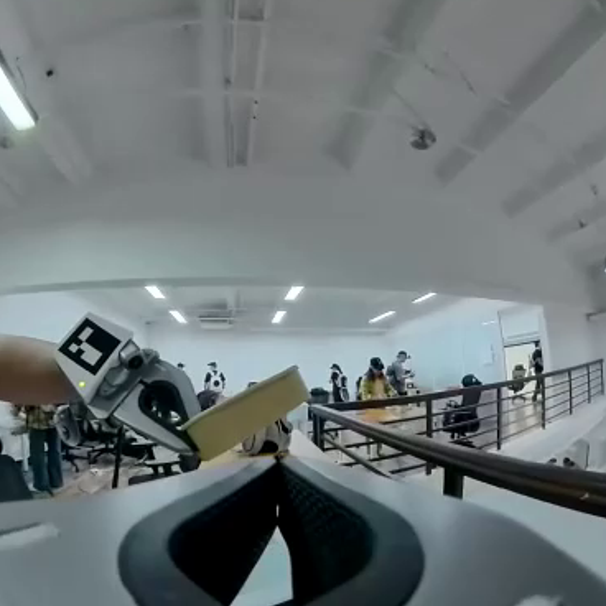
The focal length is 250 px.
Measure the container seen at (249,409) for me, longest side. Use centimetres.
14.5 cm.
